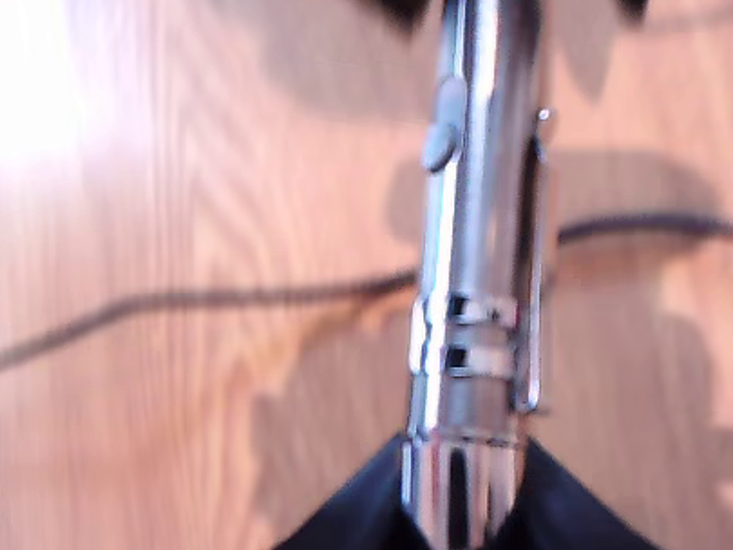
Which is at less depth: the pointer seen at [476, 246] or the spot at pixel [728, 502]?
A: the spot at pixel [728, 502]
B: the pointer seen at [476, 246]
=> B
What distance is the spot at pixel [11, 129] from the camera at?
A: 17.6 cm
B: 154.7 cm
C: 36.4 cm
D: 75.0 cm
=> C
What's the range from the camera to the spot at pixel [51, 505]?
A: 62.5 cm
B: 33.9 cm
=> B
If I'm looking through this camera, how far away is the spot at pixel [167, 474]?
A: 31.1 cm
B: 7.0 cm
C: 14.7 cm
=> A
